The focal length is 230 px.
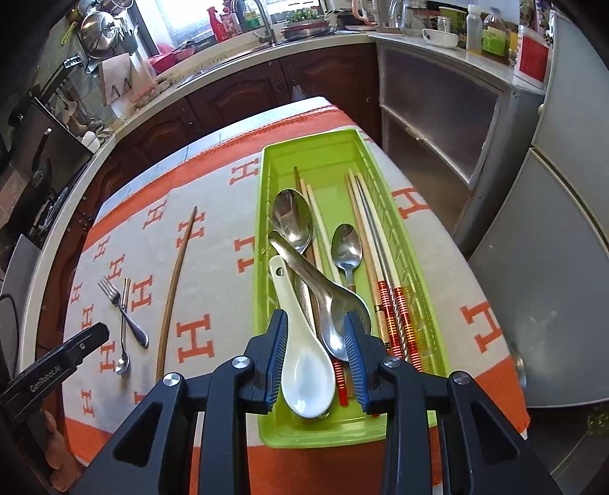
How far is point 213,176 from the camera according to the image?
0.333 metres

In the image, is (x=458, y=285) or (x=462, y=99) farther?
(x=462, y=99)

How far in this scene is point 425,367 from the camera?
0.455ft

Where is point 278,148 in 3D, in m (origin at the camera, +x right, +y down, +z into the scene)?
(-0.046, -0.139, 0.263)

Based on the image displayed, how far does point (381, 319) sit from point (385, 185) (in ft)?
0.372

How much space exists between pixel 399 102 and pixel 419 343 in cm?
86.0

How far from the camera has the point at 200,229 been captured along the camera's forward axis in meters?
0.275

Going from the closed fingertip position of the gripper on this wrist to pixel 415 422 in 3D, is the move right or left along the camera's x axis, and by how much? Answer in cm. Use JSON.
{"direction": "right", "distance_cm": 2.7}

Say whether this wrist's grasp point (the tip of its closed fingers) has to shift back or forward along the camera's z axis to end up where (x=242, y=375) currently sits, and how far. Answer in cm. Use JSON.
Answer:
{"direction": "back", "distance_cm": 5.8}

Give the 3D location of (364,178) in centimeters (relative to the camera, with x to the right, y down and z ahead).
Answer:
(5.7, -9.6, 25.5)

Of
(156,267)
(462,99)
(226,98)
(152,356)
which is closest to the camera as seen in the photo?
(152,356)

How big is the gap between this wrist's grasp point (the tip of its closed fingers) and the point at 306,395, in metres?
0.054

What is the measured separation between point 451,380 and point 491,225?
25.08 inches

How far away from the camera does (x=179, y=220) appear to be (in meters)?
0.297

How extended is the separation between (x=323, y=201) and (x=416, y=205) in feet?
0.340

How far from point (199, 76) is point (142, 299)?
33.84 inches

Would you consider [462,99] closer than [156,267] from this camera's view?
No

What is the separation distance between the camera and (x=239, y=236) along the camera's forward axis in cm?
25.4

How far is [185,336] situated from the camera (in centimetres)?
20.4

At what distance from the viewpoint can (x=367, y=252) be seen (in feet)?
0.675

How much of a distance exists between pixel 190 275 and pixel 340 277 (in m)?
0.170

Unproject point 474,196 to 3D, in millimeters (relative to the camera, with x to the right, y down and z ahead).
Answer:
(440, -179, 520)

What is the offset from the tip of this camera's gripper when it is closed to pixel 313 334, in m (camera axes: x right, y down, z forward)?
(-0.002, 0.015, 0.028)

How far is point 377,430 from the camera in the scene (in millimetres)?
109

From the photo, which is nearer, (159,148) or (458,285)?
(458,285)

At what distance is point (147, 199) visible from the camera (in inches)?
14.07

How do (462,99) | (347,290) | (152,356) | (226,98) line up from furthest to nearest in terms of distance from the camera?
(226,98), (462,99), (152,356), (347,290)
